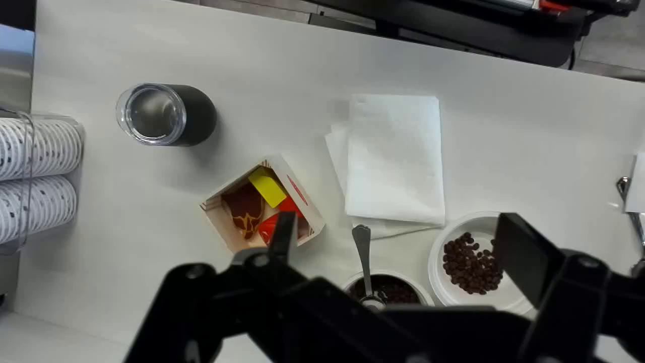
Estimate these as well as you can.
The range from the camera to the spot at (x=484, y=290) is 55 centimetres.
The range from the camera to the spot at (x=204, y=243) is 62 centimetres.
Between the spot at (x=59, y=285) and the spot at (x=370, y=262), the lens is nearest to the spot at (x=370, y=262).
